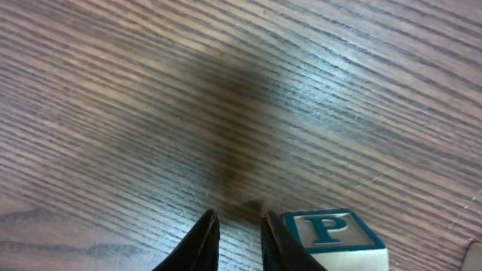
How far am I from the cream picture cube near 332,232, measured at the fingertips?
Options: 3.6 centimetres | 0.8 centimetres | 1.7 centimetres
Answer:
3.6 centimetres
